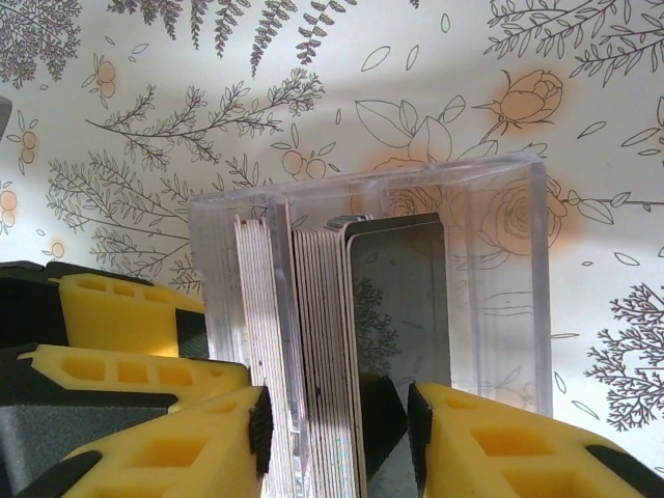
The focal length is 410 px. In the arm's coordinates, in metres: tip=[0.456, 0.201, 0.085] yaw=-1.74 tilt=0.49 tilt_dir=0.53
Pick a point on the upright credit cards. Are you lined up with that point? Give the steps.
Upright credit cards: at (327, 342)
Going straight down, the gripper lands at: (340, 403)
Error right in the picture ≈ -0.002 m
Error up in the picture ≈ 0.015 m
Picture right, in the arm's axes = (cos(yaw), sin(yaw)) = (cos(-1.74), sin(-1.74)) = (-0.168, -0.986)
Picture up, in the arm's axes = (-sin(yaw), cos(yaw)) = (0.986, -0.168)
Move = error right × picture right + error up × picture up = -0.002 × (-0.168, -0.986) + 0.015 × (0.986, -0.168) = (0.015, -0.001) m
Goal = tip + move = (0.456, 0.201) + (0.015, -0.001) = (0.471, 0.200) m
Length of the move = √(0.015² + (-0.001)²) = 0.015 m
Lined up (within 0.02 m)? 0.015 < 0.02, so yes
